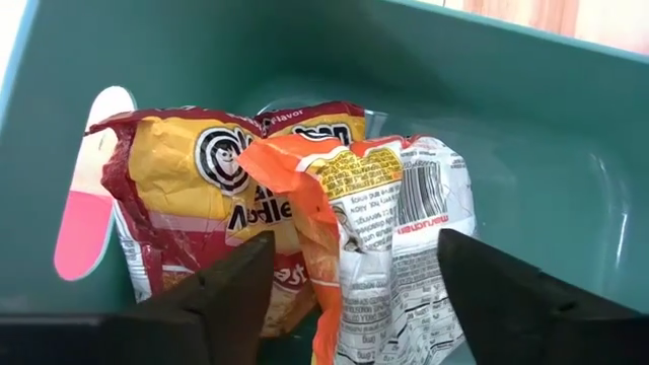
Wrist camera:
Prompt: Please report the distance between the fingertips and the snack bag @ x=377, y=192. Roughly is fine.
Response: 0.02 metres.

